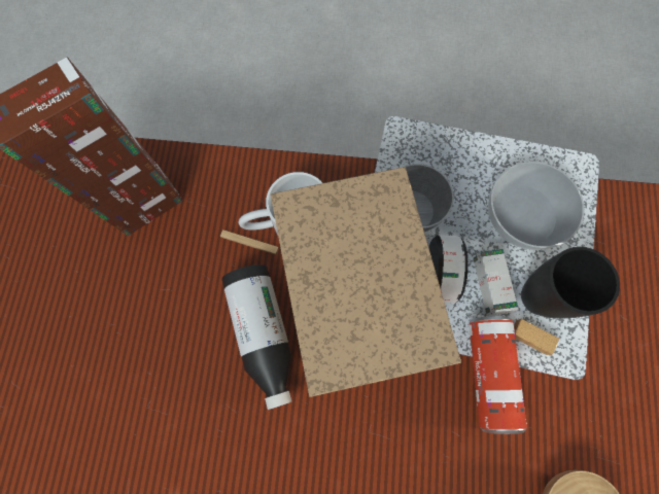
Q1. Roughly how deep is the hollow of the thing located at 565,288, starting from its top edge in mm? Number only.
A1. 111

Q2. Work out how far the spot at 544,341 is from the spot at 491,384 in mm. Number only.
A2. 101

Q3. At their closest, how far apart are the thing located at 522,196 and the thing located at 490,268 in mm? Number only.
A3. 14

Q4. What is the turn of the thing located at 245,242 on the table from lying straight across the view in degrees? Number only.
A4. 18

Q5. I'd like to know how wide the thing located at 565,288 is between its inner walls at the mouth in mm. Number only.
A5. 69

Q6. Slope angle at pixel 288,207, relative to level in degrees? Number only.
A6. 0

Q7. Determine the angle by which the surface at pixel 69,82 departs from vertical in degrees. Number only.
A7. 90

